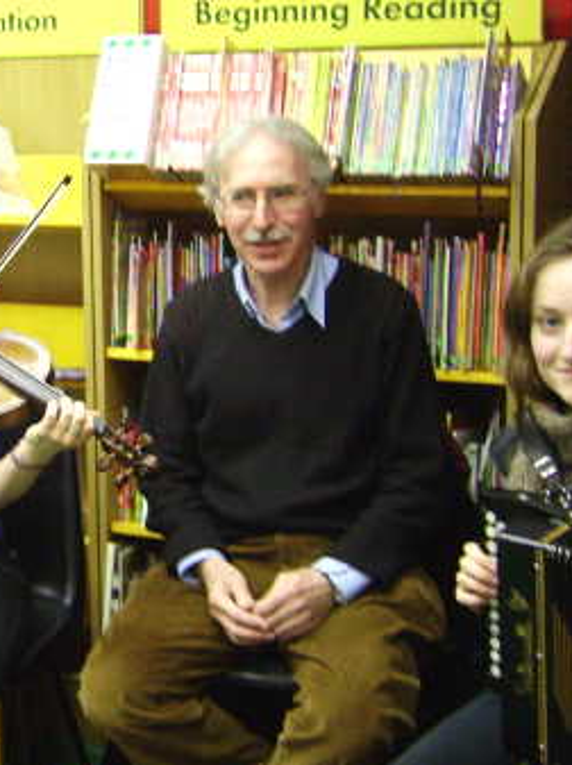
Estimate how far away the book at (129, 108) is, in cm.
209.0
